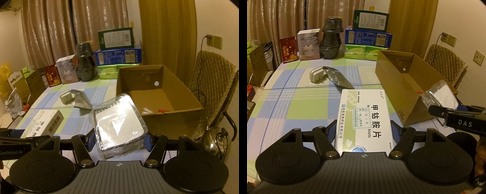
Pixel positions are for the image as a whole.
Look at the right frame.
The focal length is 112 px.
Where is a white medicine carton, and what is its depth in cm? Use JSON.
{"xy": [365, 119], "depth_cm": 13.8}
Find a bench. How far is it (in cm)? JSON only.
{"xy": [292, 104], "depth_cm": 33.8}
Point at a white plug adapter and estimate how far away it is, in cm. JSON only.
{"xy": [316, 74], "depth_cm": 41.8}
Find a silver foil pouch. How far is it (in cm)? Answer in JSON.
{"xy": [338, 77], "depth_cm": 39.4}
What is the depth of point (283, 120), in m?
0.282
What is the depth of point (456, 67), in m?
0.598
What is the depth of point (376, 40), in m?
0.593
